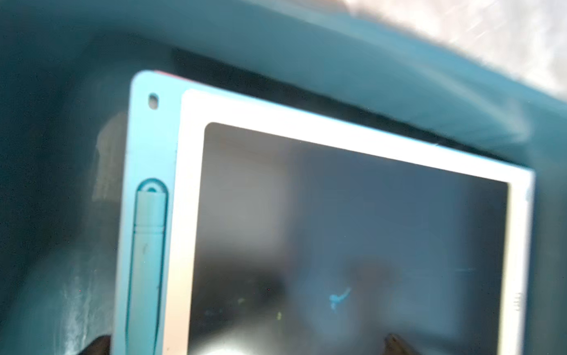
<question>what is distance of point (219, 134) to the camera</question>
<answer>Close to 4.0 in.</answer>
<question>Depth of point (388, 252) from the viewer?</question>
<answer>The camera is 5.8 in from point (388, 252).</answer>
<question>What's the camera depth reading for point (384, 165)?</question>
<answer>The depth is 5.6 in.</answer>
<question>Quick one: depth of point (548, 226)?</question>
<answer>Roughly 8.0 in.</answer>
